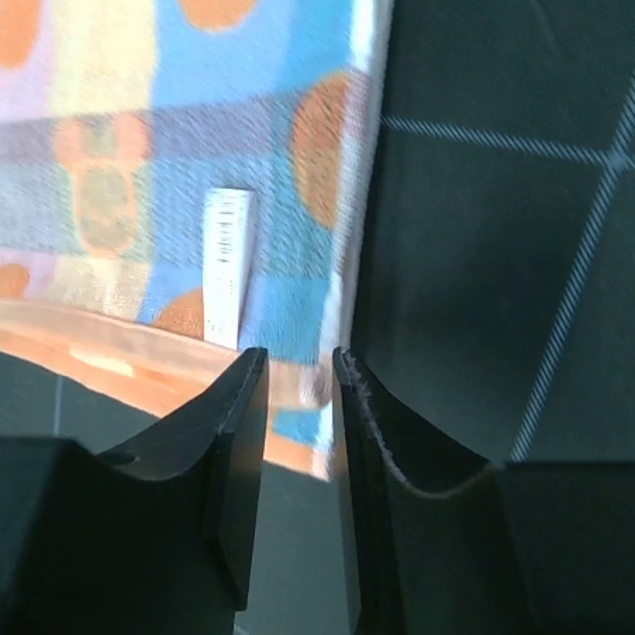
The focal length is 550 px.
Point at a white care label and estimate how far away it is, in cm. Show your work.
Location: (228, 225)
Edge pixels: (219, 344), (232, 188)
Apparent size = sqrt((232 - 219)**2 + (344 - 188)**2) = 157 px
Real size ~ 5.7 cm
Depth = focal length * real size / apparent size = 550 * 5.7 / 157 = 20.0 cm
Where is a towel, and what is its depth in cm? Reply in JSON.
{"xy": [106, 92], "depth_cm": 22.2}
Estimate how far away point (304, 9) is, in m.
0.172
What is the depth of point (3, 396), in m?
0.307
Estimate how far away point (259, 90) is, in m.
0.183
